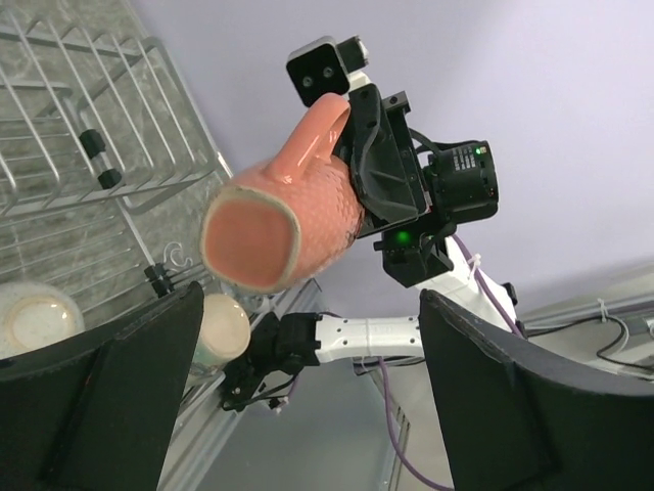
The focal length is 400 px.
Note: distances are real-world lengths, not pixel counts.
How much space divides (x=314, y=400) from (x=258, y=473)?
0.206m

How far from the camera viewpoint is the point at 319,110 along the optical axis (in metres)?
0.178

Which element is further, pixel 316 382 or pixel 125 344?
pixel 316 382

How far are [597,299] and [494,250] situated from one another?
21.3cm

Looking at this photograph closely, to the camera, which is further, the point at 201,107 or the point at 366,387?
the point at 366,387

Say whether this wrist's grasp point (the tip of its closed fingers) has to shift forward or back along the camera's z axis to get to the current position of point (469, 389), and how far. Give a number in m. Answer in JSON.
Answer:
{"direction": "back", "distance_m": 0.053}

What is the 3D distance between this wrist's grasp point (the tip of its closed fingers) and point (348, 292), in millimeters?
808

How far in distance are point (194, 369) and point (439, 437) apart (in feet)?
2.991

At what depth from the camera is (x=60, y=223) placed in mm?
510

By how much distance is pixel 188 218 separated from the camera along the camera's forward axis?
0.700 meters

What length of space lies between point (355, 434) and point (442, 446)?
37.0 centimetres

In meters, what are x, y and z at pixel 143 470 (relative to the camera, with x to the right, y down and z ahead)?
(-0.048, 0.058, 0.104)

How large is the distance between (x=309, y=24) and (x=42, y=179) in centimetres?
50.6

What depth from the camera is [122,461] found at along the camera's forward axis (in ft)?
0.305

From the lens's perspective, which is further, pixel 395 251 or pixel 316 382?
pixel 316 382

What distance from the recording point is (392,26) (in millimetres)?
684

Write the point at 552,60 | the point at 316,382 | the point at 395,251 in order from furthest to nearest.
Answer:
the point at 316,382 > the point at 552,60 > the point at 395,251

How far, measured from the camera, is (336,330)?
620mm

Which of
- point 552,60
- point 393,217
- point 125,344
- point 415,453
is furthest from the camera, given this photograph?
point 415,453

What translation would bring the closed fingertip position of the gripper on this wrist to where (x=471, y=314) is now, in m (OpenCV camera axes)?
(0.047, 0.001, -0.037)

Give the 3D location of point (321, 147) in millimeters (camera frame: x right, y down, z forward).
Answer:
(-2, -45, 179)

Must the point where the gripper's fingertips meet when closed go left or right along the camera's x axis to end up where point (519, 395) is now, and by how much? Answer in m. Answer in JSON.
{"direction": "right", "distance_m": 0.041}

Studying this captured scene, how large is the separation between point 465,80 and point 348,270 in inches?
17.96

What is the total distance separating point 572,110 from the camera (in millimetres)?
677

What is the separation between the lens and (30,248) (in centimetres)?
47.1

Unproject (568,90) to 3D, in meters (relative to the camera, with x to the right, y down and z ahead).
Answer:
(0.408, -0.264, 0.664)

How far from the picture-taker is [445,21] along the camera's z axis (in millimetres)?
664
